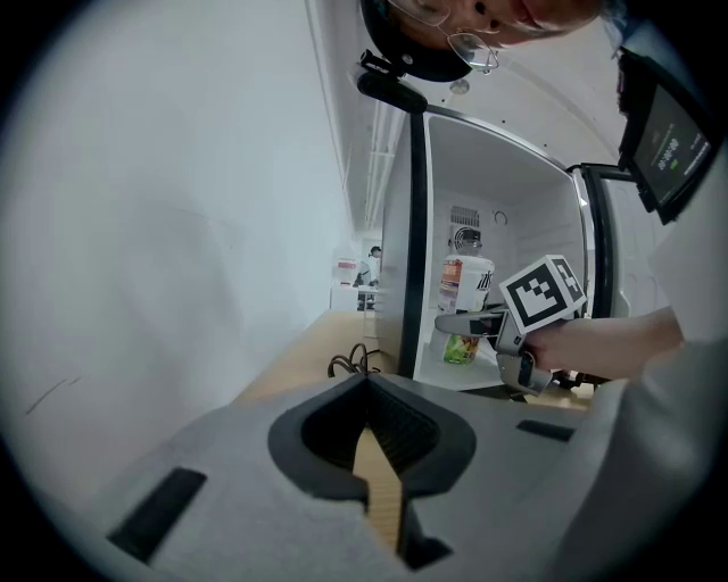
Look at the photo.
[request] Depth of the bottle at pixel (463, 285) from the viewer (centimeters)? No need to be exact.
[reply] 24 centimeters, roughly.
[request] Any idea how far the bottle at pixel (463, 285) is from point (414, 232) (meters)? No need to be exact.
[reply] Looks like 0.12 meters.
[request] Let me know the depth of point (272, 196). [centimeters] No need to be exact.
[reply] Depth: 51 centimeters.
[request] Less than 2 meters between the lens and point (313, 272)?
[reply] Yes.
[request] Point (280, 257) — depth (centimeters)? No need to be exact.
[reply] Looks like 64 centimeters.
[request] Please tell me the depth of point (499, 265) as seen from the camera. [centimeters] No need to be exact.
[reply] Depth: 41 centimeters.
